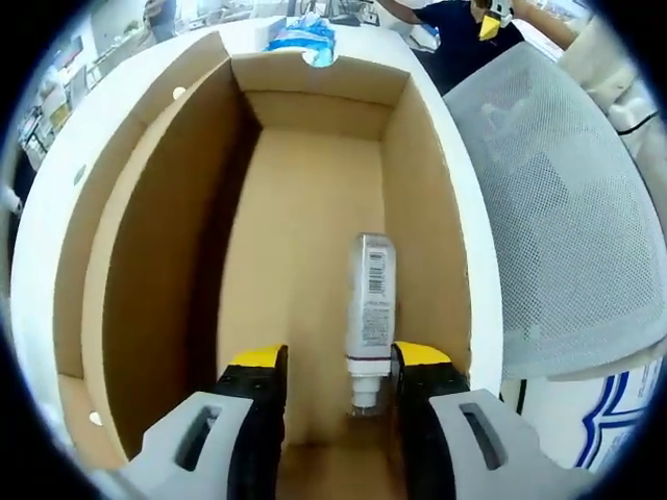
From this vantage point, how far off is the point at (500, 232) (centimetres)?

Approximately 22.4 centimetres.

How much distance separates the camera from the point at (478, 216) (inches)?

Approximately 8.3 inches.

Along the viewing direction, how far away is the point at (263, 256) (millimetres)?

Approximately 154 millimetres.

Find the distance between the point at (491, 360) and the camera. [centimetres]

Approximately 15.8 centimetres.

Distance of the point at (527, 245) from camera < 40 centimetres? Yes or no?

Yes.

